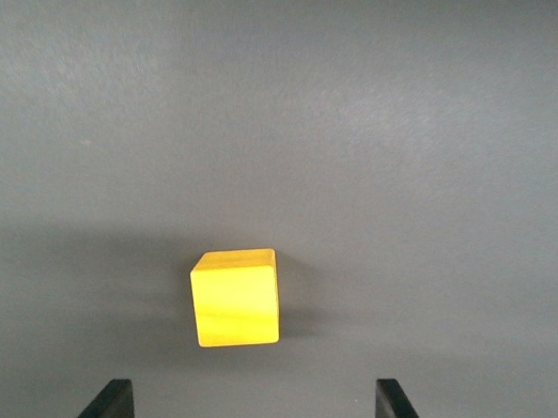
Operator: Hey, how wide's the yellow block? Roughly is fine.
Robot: Roughly 50 mm
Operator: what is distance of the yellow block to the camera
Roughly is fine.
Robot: Roughly 250 mm
